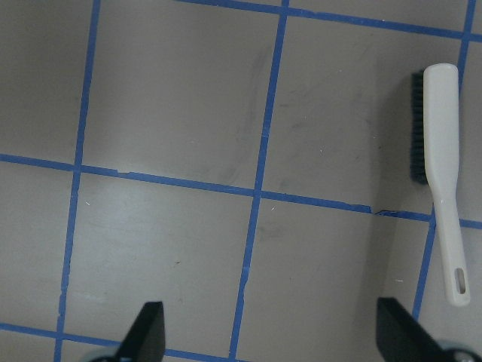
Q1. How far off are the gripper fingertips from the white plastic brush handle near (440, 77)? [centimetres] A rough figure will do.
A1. Something like 37 centimetres.

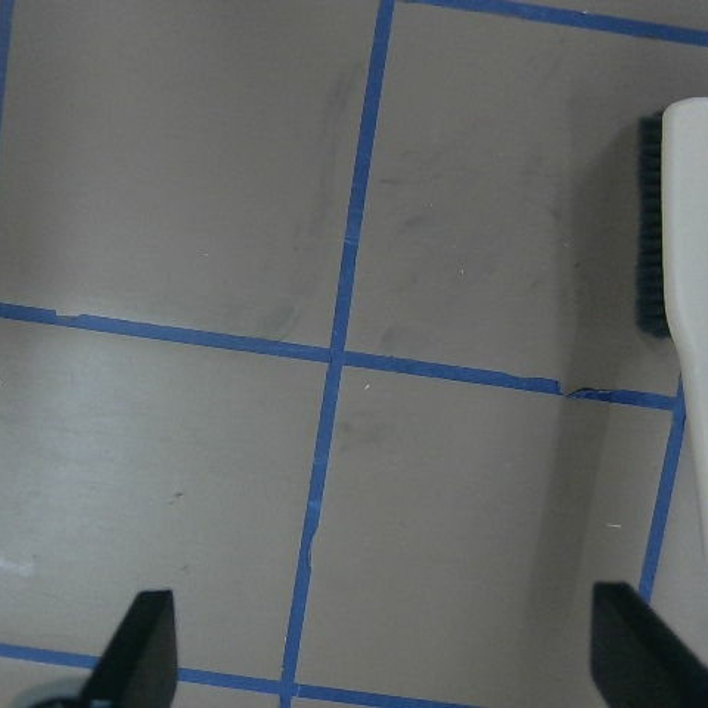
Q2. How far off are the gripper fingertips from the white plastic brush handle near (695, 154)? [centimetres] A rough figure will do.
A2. Something like 36 centimetres.

